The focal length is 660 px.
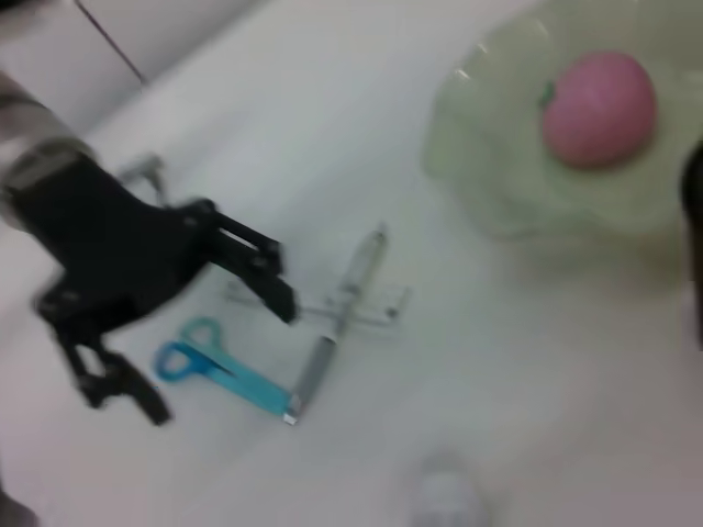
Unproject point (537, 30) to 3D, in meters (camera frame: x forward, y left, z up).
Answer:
(0.438, -0.117, 0.154)

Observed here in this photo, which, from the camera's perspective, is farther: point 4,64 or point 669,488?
point 4,64

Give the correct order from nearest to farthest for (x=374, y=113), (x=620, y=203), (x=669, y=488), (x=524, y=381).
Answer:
(x=669, y=488) < (x=524, y=381) < (x=620, y=203) < (x=374, y=113)

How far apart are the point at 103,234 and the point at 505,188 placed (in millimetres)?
235

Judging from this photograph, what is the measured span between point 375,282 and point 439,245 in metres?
0.05

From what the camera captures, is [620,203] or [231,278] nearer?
[620,203]

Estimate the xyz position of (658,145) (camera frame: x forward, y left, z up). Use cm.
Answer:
(39.3, -17.5, 7.0)

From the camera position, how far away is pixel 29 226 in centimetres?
31.0

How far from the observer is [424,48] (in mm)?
573

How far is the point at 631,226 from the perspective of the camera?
1.029 ft

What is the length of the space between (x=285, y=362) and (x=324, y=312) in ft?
0.13

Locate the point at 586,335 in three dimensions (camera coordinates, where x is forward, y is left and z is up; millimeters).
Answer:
(343, -116, -36)

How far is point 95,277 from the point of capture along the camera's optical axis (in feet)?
0.96

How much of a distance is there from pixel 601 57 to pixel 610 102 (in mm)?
30

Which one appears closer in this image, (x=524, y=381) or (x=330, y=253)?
(x=524, y=381)

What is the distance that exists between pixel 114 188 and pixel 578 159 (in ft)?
0.84

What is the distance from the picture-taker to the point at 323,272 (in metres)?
0.45

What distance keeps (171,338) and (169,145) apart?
0.843ft

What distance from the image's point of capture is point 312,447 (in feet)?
1.22

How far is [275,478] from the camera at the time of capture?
0.37m

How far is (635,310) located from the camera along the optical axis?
0.34m

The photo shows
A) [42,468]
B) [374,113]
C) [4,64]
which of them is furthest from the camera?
[4,64]

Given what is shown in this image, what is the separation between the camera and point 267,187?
0.55 metres
